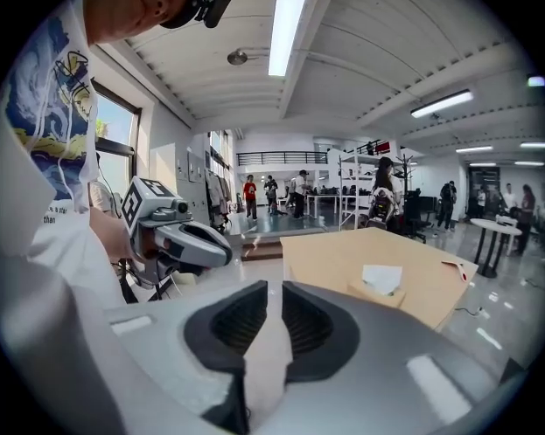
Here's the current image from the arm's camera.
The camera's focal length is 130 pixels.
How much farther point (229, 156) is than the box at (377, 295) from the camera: 4.57 metres.
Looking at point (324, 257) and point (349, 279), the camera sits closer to point (349, 279).
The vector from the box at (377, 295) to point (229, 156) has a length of 5.65 metres.
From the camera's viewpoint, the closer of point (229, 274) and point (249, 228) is point (229, 274).
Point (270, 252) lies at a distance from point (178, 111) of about 3.00 metres.
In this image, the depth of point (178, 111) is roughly 1.56 metres.
